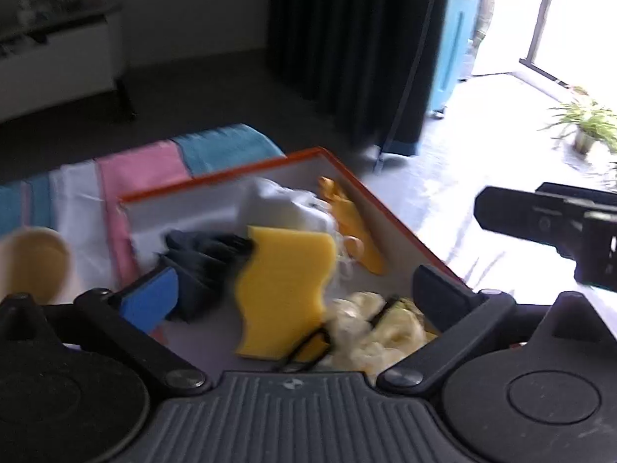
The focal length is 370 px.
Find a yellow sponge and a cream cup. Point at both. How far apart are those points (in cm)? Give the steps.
Yellow sponge: pixel (285, 282), depth ~ 25.9 cm
Cream cup: pixel (23, 272), depth ~ 20.5 cm
Gap across the image ~ 18.7 cm
Depth gap = 25.9 - 20.5 = 5.4 cm
Total distance = sqrt(gap across the image**2 + depth gap**2) = sqrt(18.7**2 + 5.4**2) = 19.5 cm
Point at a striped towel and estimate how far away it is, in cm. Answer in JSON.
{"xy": [139, 168], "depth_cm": 42.9}
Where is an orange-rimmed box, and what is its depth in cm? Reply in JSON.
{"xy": [389, 232], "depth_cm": 33.3}
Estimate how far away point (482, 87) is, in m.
1.790
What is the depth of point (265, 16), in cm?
163.4
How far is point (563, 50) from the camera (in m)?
1.809
